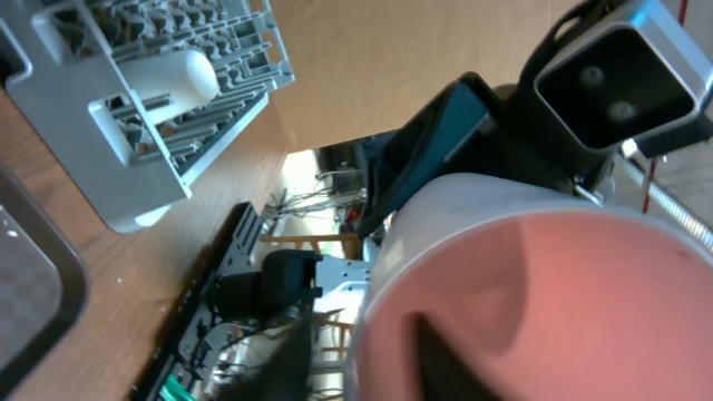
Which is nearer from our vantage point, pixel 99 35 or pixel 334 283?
pixel 99 35

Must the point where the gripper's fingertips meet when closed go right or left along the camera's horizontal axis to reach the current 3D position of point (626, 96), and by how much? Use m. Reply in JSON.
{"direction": "right", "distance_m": 0.104}

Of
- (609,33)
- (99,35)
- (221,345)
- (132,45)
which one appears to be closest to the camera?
(609,33)

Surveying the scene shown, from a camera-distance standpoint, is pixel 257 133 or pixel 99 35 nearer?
pixel 99 35

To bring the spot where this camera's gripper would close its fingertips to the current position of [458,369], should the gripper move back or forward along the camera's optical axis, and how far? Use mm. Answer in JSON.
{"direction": "back", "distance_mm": 30}

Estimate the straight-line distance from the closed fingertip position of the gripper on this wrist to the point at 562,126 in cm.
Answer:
13.4

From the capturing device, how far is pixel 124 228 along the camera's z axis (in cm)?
38.2

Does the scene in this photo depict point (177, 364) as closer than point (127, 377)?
No

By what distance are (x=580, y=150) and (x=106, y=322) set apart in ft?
1.38

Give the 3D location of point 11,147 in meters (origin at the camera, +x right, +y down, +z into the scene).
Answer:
(-0.289, -0.044, 0.297)

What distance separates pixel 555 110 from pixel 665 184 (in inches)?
157.39

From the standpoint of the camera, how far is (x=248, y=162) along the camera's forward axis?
2.349 ft

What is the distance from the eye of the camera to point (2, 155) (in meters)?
0.29

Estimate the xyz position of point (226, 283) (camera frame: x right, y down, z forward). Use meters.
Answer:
(-0.174, 0.108, 0.471)

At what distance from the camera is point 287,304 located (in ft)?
1.42

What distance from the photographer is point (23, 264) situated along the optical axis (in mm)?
289

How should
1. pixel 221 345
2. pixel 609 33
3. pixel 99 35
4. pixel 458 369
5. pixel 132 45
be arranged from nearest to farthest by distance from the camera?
pixel 458 369
pixel 609 33
pixel 99 35
pixel 132 45
pixel 221 345

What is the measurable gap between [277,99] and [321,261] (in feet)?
1.82

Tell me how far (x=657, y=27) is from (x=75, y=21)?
1.238 feet

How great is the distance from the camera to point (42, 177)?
0.32m

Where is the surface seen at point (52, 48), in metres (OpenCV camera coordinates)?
(-0.248, -0.123, 0.290)

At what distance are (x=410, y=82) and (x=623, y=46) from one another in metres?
0.76

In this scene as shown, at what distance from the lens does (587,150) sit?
6.27 inches

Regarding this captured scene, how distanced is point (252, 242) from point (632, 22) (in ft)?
1.94

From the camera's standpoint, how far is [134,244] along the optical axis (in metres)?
0.40

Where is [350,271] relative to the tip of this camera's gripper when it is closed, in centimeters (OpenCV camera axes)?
(-1.2, 5.9, 38.2)

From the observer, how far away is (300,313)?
0.44 meters
